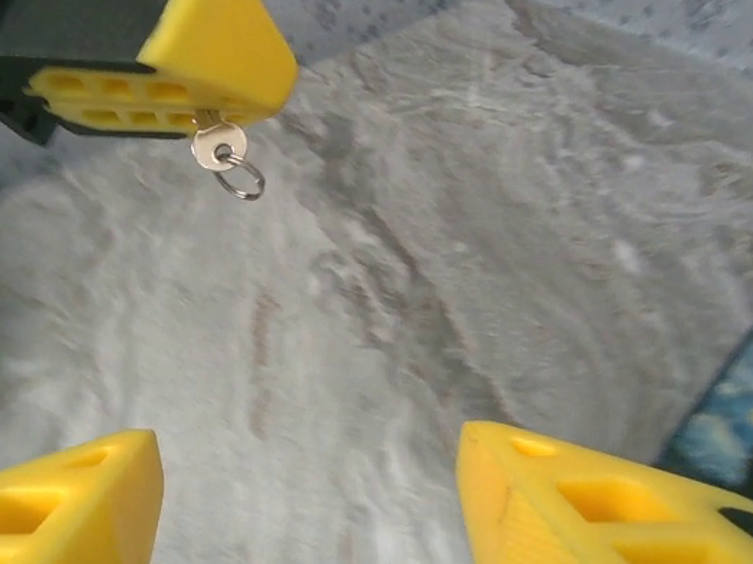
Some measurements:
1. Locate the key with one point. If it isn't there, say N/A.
column 217, row 154
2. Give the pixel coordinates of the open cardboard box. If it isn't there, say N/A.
N/A
